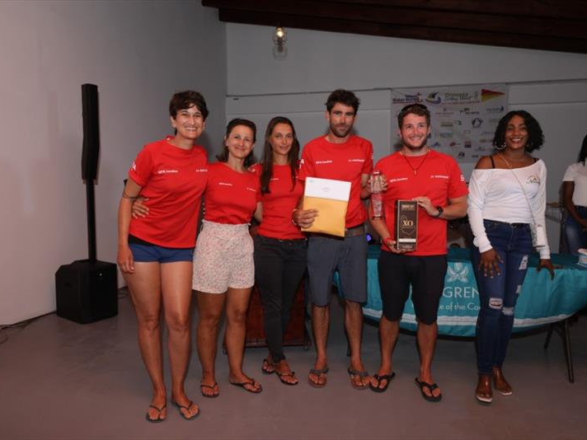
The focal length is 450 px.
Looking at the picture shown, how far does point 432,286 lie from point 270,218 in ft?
3.33

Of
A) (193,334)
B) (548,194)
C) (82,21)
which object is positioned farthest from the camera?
(548,194)

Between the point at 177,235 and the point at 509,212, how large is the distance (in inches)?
72.5

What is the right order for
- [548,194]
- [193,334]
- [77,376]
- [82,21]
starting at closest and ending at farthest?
[77,376]
[193,334]
[82,21]
[548,194]

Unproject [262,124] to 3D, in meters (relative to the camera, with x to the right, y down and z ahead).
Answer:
(-0.51, -1.59, 7.43)

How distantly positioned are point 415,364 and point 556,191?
14.7 ft

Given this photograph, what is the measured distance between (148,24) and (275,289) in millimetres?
4390

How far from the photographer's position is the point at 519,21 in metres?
5.39

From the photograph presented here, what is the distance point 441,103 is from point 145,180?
213 inches

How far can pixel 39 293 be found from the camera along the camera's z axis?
13.9 feet

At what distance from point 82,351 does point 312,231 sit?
2136 millimetres

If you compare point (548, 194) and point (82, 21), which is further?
point (548, 194)

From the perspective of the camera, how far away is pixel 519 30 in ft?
17.7

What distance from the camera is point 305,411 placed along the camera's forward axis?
8.16 ft

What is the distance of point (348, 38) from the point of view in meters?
6.89

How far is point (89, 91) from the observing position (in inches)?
160

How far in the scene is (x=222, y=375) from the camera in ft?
9.71

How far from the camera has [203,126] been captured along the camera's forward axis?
234cm

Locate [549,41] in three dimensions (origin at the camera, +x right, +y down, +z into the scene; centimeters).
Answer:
(340, -237, 584)

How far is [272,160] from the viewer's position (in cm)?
266

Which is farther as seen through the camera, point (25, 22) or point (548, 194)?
point (548, 194)

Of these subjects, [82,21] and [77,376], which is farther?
[82,21]

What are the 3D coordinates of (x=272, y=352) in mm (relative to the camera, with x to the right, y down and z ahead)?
(-134, 848, 2871)
